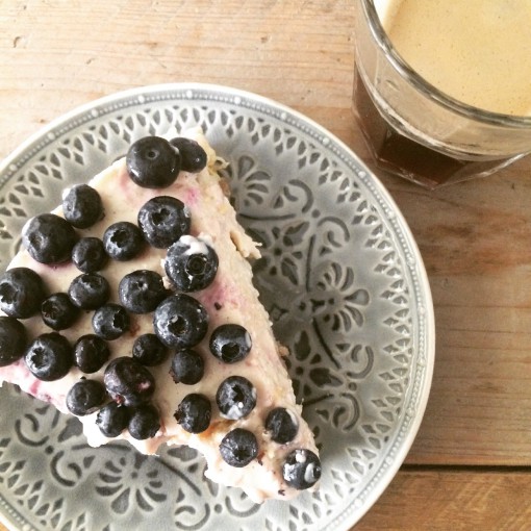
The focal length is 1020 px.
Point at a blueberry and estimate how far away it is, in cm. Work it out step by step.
Position in the image: (191, 263)
Edges: (187, 235), (194, 291)
Apparent span = sqrt((194 - 187)^2 + (291 - 235)^2) = 56 px
Physical span ≈ 1.8 cm
Depth = focal length * physical span / apparent span = 1020 * 1.8 / 56 = 32.8 cm
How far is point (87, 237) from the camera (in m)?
0.341
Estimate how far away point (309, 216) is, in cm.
38.1
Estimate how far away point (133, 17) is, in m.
0.400
